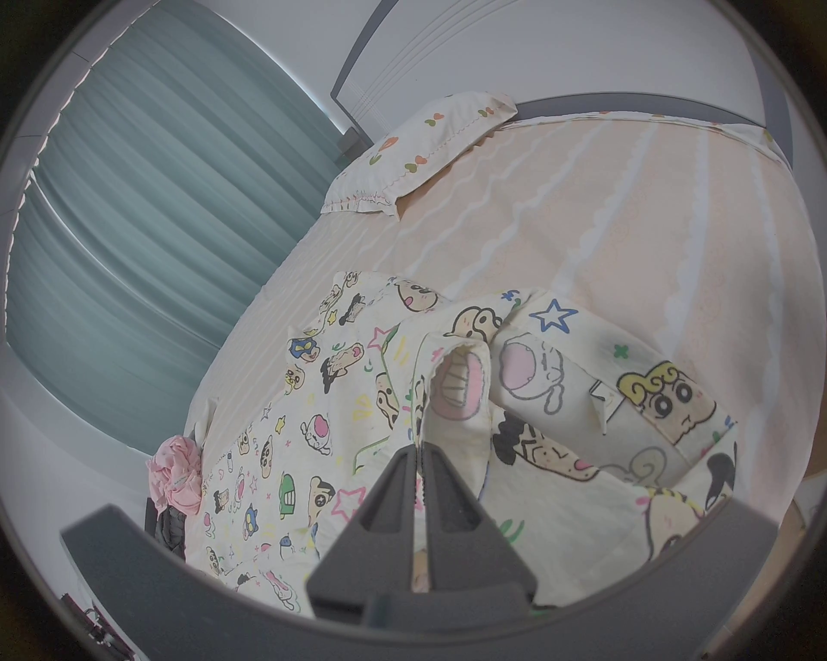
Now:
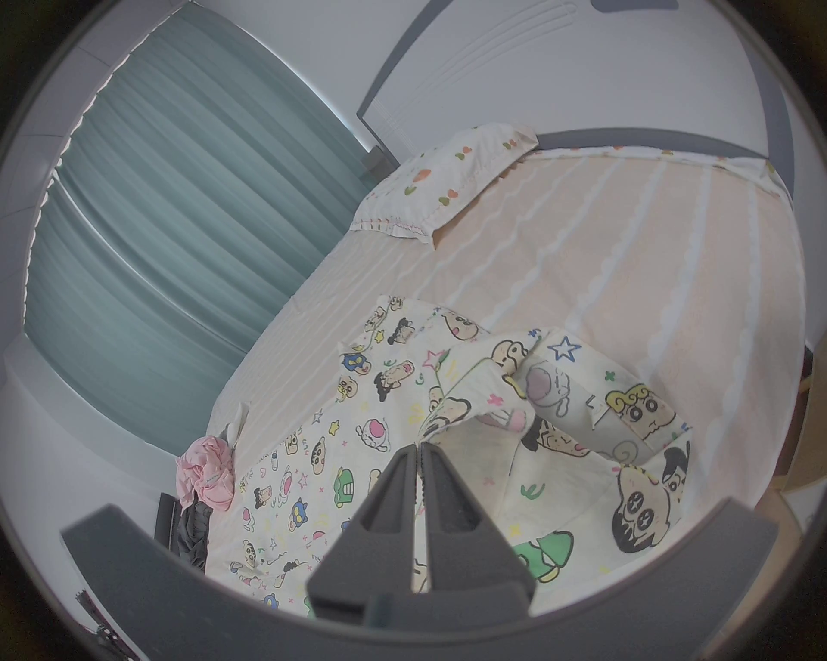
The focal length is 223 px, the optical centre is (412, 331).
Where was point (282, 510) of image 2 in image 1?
[237, 516]
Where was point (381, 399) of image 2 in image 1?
[326, 390]
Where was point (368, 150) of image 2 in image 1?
[343, 132]
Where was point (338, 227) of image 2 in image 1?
[313, 214]
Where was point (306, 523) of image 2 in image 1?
[256, 532]
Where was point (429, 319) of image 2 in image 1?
[381, 290]
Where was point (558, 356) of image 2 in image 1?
[545, 326]
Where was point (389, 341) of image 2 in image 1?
[341, 322]
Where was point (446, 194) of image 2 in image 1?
[413, 160]
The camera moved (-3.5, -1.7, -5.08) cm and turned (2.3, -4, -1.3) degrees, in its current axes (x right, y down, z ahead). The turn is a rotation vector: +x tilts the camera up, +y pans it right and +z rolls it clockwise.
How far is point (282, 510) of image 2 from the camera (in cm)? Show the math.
Same point in image 1: (237, 516)
Lens distortion: too large to triangulate
Estimated depth ≈ 26.0 cm
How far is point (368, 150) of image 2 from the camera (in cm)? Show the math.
Same point in image 1: (343, 132)
Lens distortion: too large to triangulate
Estimated depth ≈ 117.8 cm
